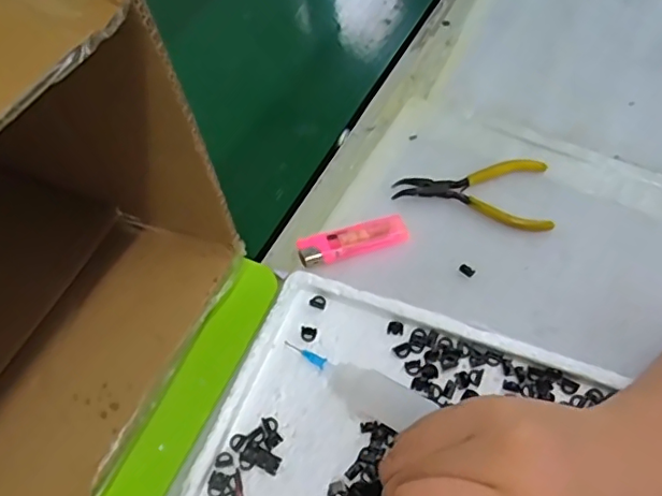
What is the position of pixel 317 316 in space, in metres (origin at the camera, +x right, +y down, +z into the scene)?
(-0.009, 0.045, 0.393)

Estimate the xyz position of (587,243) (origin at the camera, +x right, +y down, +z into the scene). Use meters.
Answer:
(0.181, -0.003, 0.424)

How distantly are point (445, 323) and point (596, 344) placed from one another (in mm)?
102

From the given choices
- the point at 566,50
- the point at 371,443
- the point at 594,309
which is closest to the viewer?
the point at 371,443

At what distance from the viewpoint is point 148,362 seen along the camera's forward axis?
1.231ft

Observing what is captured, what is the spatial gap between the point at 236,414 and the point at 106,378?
8.6cm

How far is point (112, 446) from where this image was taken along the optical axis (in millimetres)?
344

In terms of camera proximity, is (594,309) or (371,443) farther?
(594,309)

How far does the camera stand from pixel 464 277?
0.422m

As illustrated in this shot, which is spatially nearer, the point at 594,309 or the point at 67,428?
the point at 67,428

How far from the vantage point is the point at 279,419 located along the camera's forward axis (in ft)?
1.176

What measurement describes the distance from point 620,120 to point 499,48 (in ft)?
0.400

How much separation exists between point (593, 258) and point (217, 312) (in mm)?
261

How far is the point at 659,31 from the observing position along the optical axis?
0.533 metres

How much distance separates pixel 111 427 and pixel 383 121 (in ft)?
1.019

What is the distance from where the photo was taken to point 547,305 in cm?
40.2

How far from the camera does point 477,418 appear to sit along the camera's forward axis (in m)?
0.215

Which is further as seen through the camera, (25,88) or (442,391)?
(442,391)

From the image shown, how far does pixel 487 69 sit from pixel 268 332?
1.004 feet

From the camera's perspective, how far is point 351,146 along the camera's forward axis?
499 mm

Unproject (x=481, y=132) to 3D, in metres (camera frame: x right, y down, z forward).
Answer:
(0.125, -0.096, 0.495)

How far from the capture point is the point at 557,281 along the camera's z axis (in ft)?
1.346

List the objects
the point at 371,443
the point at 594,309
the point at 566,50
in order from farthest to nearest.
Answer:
1. the point at 566,50
2. the point at 594,309
3. the point at 371,443
